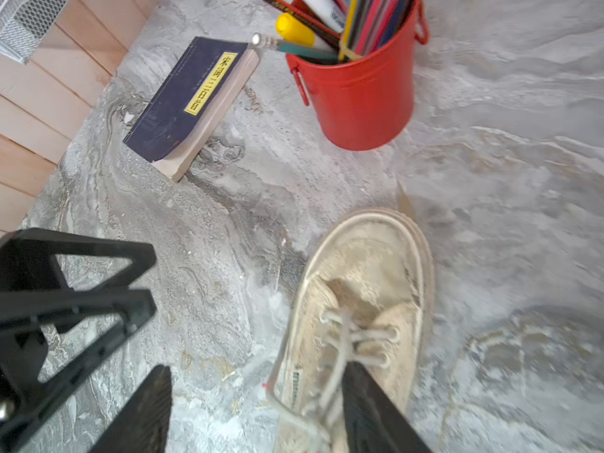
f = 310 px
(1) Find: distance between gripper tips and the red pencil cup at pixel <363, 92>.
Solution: 0.212 m.
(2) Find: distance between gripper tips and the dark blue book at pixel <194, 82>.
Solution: 0.406 m.
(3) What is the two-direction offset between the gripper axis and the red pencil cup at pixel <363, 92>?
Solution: Right by 0.078 m; up by 0.051 m.
